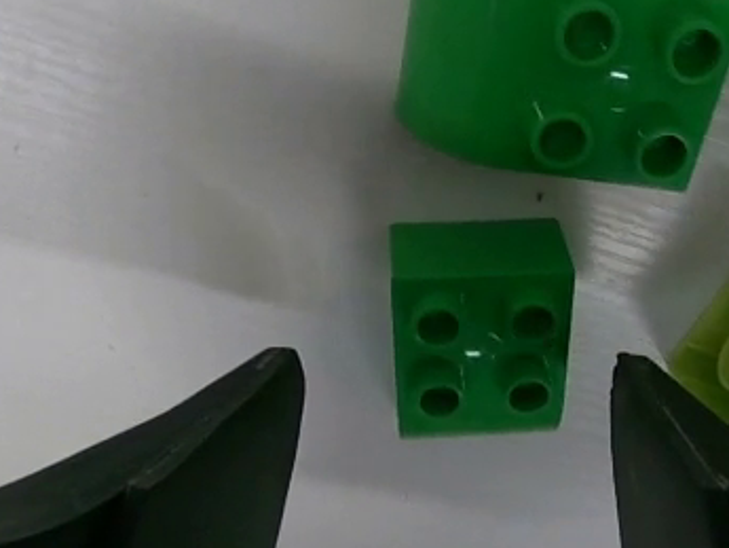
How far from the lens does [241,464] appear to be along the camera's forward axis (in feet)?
0.388

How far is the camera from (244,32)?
0.135 meters

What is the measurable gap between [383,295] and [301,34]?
52mm

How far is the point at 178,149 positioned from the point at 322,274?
34 mm

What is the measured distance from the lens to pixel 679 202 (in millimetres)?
149

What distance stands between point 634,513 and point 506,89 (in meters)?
0.062

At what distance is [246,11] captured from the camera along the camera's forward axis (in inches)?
5.24

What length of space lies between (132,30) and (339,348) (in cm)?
7.0

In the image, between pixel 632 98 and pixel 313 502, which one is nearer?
pixel 632 98

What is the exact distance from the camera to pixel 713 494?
0.078 meters

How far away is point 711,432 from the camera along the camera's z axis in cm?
9.7

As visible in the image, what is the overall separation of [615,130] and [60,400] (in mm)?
123

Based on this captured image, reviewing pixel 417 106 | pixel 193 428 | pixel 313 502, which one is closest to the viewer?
pixel 193 428

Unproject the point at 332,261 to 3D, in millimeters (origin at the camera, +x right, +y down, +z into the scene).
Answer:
(-6, -2, 158)

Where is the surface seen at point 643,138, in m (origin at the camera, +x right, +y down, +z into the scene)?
(0.041, -0.020, 0.119)

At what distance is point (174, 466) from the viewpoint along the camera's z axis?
0.096m

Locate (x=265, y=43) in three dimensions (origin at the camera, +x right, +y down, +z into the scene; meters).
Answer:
(-0.015, -0.037, 0.136)

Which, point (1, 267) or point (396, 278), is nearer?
point (396, 278)

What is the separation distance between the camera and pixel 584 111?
11.9 centimetres

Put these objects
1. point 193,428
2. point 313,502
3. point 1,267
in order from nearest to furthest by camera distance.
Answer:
point 193,428, point 1,267, point 313,502

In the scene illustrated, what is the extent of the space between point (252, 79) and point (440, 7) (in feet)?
0.115

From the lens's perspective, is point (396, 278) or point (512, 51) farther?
point (396, 278)

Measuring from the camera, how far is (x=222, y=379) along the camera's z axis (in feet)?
0.428
